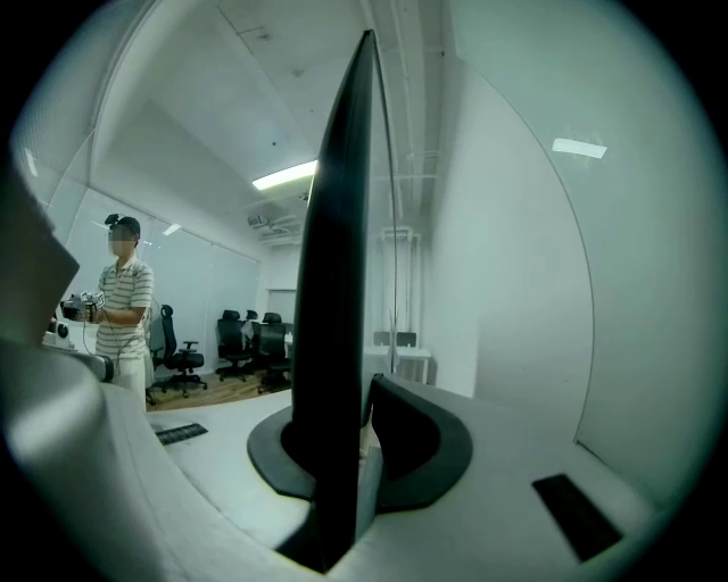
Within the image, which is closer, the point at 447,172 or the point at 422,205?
the point at 447,172

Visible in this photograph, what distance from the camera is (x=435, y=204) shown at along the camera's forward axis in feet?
8.11

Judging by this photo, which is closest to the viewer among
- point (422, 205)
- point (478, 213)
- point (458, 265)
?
point (478, 213)

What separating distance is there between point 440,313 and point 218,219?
419.7cm

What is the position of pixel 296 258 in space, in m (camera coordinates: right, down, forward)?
(-1.562, -0.697, 3.777)

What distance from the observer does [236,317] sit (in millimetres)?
2816

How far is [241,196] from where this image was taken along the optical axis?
2973 millimetres

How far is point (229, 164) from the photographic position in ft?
7.63

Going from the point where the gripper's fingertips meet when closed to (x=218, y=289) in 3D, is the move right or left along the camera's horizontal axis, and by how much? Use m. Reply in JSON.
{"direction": "left", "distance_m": 2.720}

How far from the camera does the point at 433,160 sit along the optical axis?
6.677ft

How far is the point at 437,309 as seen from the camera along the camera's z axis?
242.5 centimetres

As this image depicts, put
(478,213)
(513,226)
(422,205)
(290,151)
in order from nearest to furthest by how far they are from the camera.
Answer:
(513,226) < (478,213) < (290,151) < (422,205)

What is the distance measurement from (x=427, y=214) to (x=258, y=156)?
3.31 metres

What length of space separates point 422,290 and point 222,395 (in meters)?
3.54

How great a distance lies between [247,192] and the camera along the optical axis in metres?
3.09

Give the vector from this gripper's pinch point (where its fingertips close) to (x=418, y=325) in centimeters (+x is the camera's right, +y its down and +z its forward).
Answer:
(91.1, 56.6, 264.1)

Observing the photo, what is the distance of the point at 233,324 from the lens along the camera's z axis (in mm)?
2743

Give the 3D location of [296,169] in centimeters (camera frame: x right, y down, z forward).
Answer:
(-80.8, -142.5, 173.3)

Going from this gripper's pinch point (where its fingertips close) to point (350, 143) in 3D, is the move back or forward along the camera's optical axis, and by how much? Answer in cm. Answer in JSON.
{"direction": "back", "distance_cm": 3.8}

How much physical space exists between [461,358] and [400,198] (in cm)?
247.2

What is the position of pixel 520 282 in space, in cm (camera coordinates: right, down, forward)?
(69.1, -2.7, 60.0)

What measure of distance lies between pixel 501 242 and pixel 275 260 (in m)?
4.36

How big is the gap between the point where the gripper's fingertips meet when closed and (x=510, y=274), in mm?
932

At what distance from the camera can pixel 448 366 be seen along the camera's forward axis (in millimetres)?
1680

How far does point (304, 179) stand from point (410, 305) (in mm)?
2972

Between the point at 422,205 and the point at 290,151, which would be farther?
the point at 422,205

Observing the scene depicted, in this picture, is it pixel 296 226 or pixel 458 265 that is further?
pixel 296 226
